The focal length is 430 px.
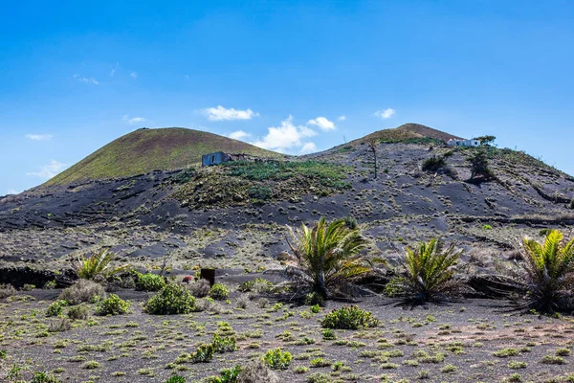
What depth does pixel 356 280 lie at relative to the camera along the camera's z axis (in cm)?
1498

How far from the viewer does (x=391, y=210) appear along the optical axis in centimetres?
5112

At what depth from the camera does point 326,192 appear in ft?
182

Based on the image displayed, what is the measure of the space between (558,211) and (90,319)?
184 ft

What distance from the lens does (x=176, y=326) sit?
11.1 m

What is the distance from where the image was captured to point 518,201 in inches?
2232

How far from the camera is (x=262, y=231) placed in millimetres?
44188

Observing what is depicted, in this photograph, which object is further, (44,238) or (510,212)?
(510,212)

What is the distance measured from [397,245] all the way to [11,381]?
29.9 m

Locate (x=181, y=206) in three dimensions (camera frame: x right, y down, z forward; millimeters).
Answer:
(-12902, 1810, 52719)

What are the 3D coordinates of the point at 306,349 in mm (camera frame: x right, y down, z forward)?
(374, 3021, 8242)

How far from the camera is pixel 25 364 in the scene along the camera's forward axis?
751 cm

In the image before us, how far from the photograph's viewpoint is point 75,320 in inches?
466

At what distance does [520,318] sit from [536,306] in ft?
4.34

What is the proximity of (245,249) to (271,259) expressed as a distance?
600 cm

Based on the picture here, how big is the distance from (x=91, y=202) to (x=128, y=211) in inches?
318

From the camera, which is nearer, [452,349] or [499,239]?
[452,349]

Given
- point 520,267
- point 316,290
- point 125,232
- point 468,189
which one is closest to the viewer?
point 520,267

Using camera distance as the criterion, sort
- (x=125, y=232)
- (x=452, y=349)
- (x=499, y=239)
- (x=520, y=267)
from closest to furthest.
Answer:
(x=452, y=349), (x=520, y=267), (x=499, y=239), (x=125, y=232)

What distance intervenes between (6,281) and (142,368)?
13989 mm

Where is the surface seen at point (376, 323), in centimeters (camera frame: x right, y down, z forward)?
(217, 319, 1048)

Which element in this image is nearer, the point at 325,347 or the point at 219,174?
the point at 325,347

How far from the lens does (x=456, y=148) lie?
3095 inches
